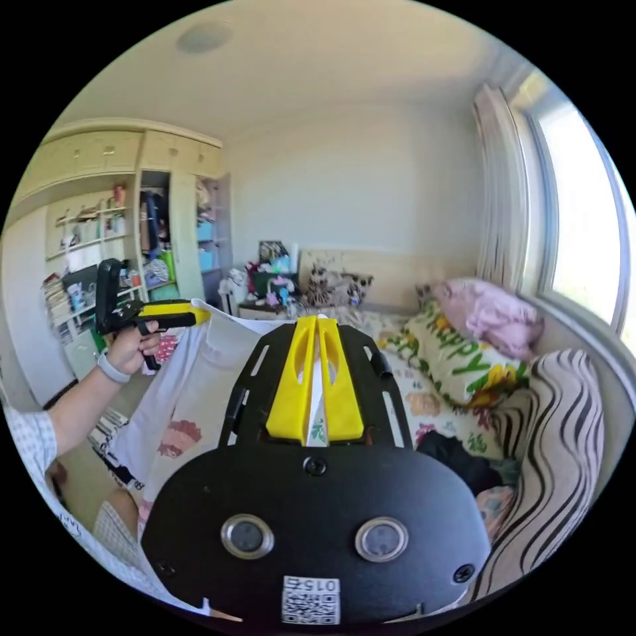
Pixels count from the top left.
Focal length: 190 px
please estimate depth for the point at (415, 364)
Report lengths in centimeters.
The depth is 121.8 centimeters.
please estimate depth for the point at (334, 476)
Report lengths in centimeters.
The depth is 4.2 centimeters.
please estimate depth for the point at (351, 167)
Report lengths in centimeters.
The depth is 180.6 centimeters.
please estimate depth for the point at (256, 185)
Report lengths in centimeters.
The depth is 226.8 centimeters.
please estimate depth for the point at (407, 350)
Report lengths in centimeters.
The depth is 132.6 centimeters.
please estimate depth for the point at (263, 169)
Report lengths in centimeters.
The depth is 214.3 centimeters.
